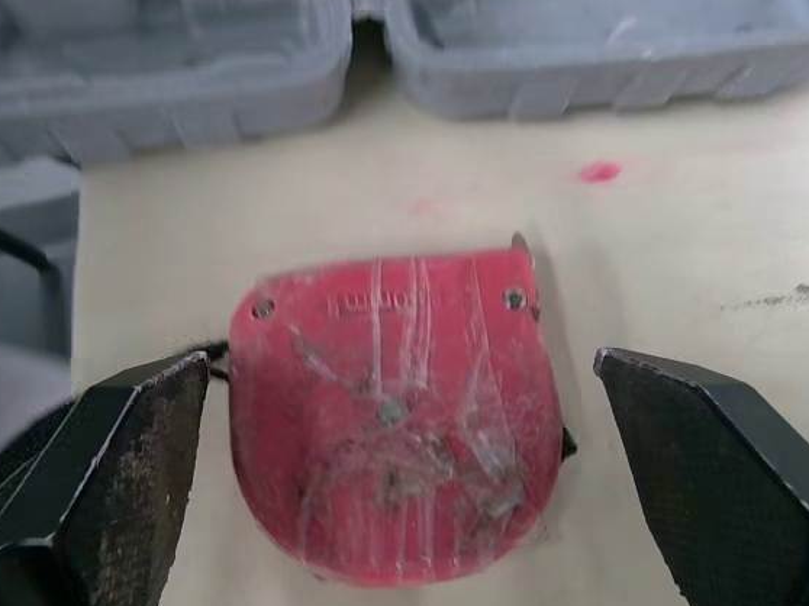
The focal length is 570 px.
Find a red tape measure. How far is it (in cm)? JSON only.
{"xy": [395, 450], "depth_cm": 9.2}
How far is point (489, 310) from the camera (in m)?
0.101
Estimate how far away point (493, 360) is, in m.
0.097
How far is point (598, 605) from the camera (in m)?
0.101
